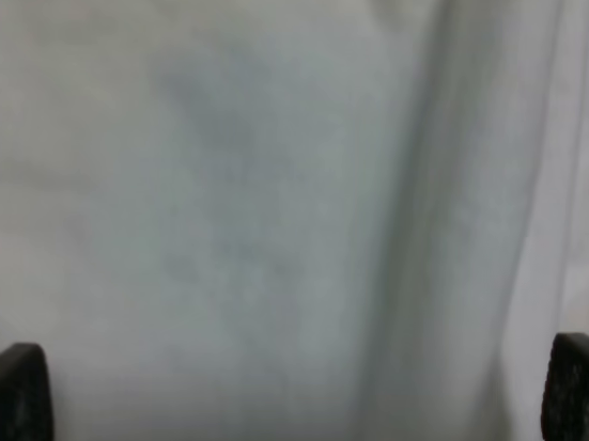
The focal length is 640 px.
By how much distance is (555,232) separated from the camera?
0.468 feet

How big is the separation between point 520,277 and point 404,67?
2.06 inches

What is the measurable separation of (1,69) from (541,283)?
12.2 cm

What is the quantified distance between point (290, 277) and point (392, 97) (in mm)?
47

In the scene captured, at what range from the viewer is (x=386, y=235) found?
146 mm

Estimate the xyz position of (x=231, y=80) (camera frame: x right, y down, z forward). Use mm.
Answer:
(-14, -31, 142)

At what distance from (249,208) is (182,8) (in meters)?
0.046

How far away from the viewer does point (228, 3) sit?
0.459ft

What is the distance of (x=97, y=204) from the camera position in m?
0.142

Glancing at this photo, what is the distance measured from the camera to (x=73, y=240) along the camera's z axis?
0.465 ft

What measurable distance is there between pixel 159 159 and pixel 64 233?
26mm

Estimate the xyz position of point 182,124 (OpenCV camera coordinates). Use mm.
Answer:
(-25, -21, 142)

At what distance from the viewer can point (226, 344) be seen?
15.2 cm

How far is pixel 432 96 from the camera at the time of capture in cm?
14.3

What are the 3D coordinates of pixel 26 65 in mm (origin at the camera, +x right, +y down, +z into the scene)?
(-56, -32, 134)

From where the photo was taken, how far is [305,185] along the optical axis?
0.483 feet

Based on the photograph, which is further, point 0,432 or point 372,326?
point 372,326

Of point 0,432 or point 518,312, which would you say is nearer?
point 0,432

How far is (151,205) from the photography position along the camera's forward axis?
144mm
